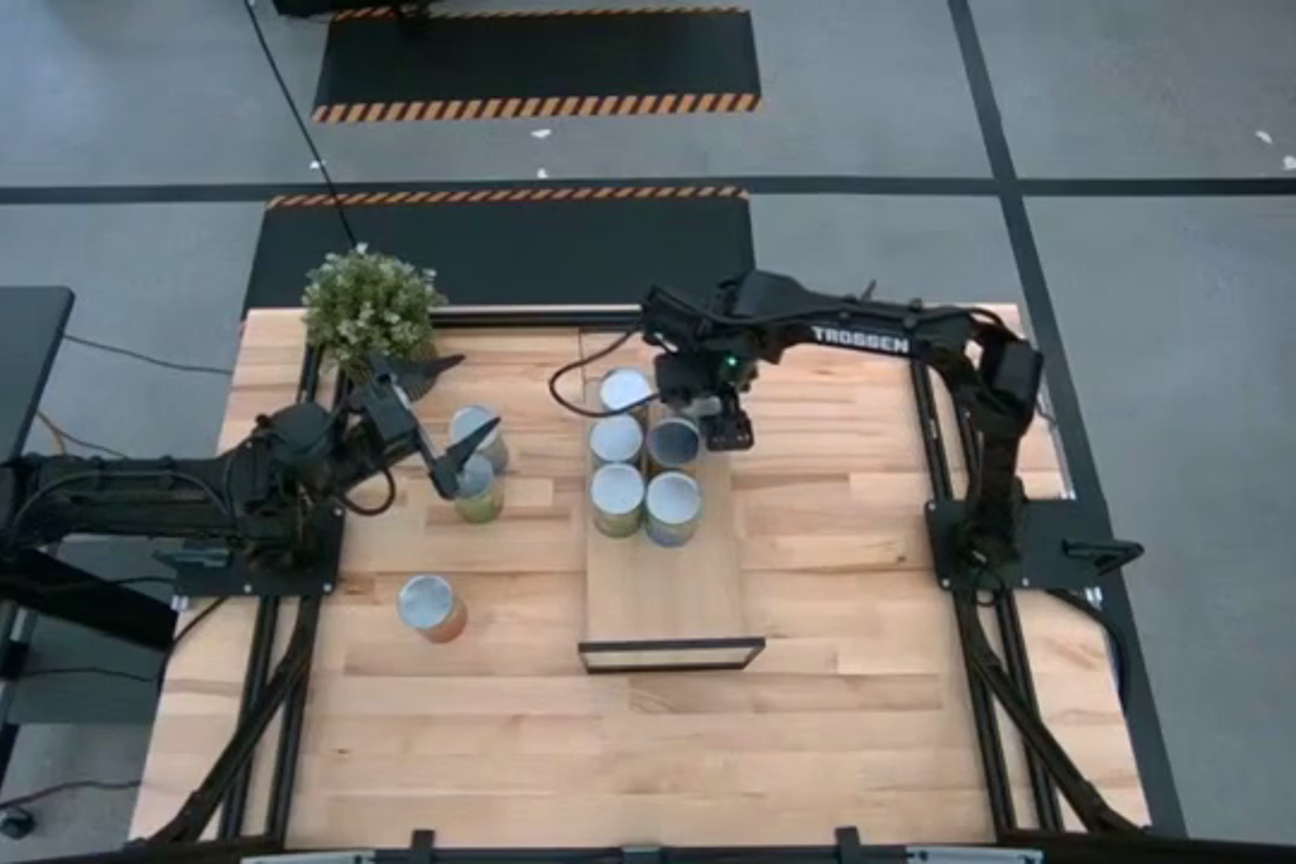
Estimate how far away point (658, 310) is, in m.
0.826
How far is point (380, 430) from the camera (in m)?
0.762
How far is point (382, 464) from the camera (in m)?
0.820
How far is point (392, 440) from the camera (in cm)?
76.0
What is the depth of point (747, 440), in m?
0.903
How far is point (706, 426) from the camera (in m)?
0.911
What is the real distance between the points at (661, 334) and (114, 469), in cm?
57.0
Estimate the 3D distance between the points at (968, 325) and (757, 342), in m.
0.194
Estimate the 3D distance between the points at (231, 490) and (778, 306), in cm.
58.4
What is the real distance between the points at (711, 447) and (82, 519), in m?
0.680
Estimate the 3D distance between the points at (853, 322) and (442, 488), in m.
0.447
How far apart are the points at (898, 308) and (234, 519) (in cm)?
76.4
